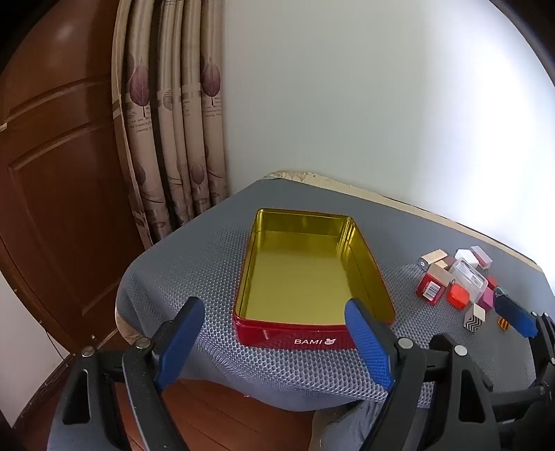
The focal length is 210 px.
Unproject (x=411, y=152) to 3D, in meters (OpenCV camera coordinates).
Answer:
(0.402, -0.255, 0.490)

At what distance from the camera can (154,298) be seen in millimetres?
290

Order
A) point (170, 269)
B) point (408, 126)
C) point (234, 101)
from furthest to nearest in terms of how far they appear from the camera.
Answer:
point (234, 101) → point (408, 126) → point (170, 269)

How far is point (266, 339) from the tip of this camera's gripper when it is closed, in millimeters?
97

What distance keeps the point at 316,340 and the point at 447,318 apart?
0.236 m

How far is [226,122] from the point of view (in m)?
0.713

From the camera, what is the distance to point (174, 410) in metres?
0.496

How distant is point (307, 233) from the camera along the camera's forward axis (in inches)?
15.34

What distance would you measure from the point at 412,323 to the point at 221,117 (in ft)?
2.792

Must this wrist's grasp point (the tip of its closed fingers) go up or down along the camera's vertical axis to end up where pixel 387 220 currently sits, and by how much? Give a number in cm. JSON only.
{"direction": "up", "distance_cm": 8.2}

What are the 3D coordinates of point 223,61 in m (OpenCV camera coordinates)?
(-0.186, -0.657, 0.565)

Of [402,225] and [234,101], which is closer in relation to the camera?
[402,225]

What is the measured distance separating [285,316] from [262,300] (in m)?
0.040

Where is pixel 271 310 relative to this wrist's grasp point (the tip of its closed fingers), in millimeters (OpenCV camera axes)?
(-3, 56, 133)

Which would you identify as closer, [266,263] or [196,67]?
[266,263]

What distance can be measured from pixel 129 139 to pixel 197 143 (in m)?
0.253

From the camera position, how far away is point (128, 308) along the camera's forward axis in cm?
34.0

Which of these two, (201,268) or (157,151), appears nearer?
(201,268)

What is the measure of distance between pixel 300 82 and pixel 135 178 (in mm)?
576

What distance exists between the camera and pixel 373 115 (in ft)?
1.606

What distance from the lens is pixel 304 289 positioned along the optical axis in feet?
0.962

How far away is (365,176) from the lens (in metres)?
0.604

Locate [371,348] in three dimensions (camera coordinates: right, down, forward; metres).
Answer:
(0.043, 0.048, 0.078)

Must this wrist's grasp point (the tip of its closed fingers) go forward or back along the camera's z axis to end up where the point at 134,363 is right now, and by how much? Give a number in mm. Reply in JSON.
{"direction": "back", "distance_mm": 75}

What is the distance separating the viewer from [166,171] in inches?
24.20

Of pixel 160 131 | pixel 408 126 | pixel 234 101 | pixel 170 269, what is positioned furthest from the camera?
pixel 234 101

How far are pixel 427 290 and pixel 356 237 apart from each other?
5.93 inches
